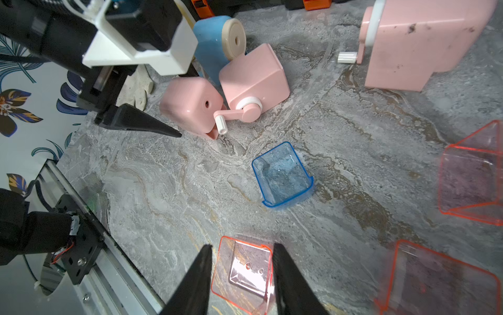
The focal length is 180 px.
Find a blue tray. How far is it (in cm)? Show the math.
Position in the image: (281, 177)
Edge pixels: (266, 152), (295, 203)
Size in the image = sqrt((295 - 266)^2 + (203 - 152)^2) = 59 px
Real size: about 7.0 cm
Distance from the camera = focal length * real size / size in the image = 180 * 7.0 / 59 = 21.4 cm
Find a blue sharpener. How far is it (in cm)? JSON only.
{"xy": [217, 41], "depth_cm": 22.9}
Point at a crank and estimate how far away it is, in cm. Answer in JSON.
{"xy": [250, 113], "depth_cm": 22.5}
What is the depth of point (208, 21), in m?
0.238
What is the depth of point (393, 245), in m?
0.153
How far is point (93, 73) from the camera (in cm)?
17.1
